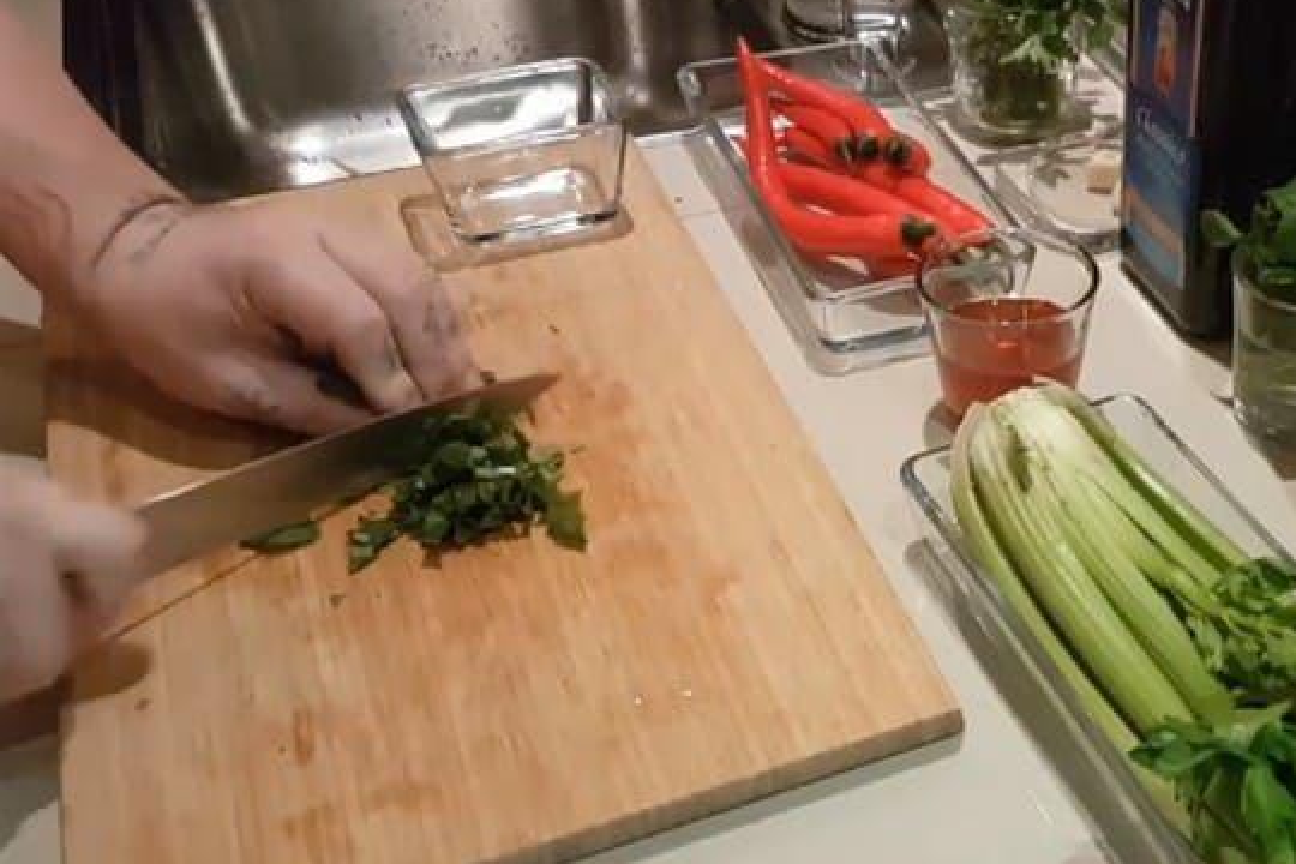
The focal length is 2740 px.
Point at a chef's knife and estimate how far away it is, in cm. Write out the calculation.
Position in the image: (306, 476)
Opposite edges: (147, 548), (555, 375)
Apparent size = sqrt((555 - 147)^2 + (548 - 375)^2) = 443 px
Actual size: about 17.2 cm
Distance = focal length * actual size / apparent size = 2740 * 17.2 / 443 = 106.4 cm
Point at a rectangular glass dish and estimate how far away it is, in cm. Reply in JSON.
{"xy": [1054, 694], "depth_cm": 99.3}
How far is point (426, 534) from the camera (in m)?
1.059
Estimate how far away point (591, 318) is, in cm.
118.6
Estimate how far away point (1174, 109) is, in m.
1.130
